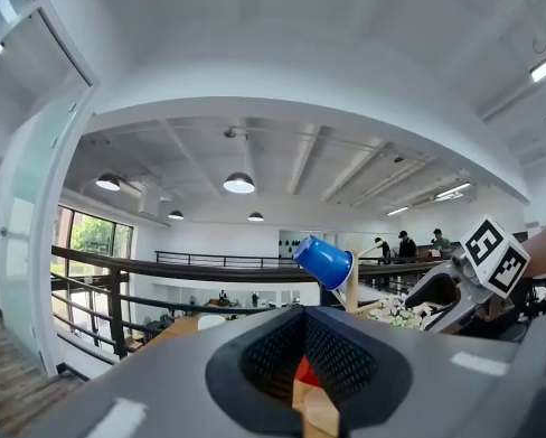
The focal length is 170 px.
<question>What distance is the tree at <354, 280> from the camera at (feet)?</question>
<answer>0.8</answer>
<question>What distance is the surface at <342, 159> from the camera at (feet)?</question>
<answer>14.0</answer>
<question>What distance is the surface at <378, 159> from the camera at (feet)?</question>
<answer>12.3</answer>
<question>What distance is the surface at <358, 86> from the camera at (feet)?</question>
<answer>3.8</answer>
